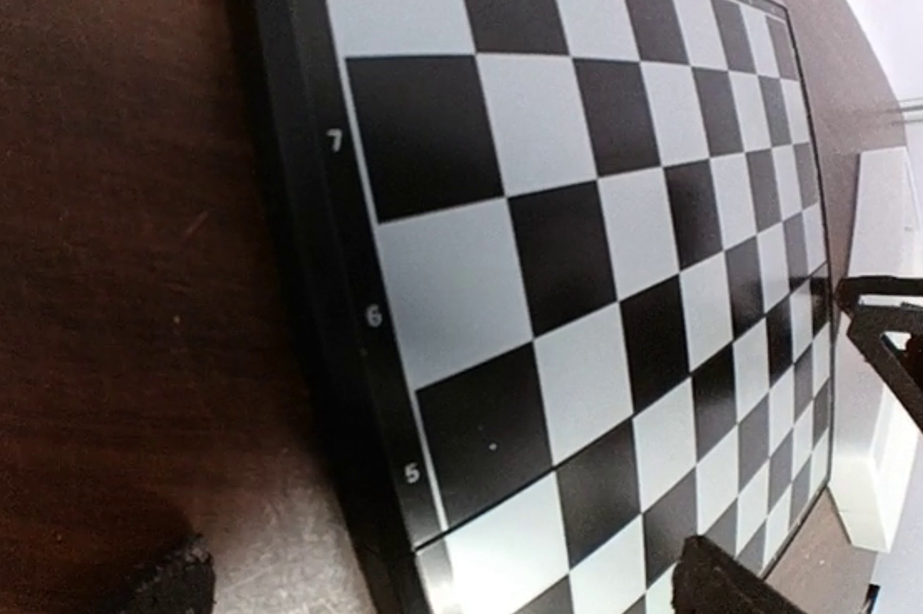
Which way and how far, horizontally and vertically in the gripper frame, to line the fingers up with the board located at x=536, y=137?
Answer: 0.8 in right / 2.6 in up.
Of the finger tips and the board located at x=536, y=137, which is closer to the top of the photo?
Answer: The board located at x=536, y=137.
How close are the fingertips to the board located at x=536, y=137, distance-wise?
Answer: Approximately 3.7 in.
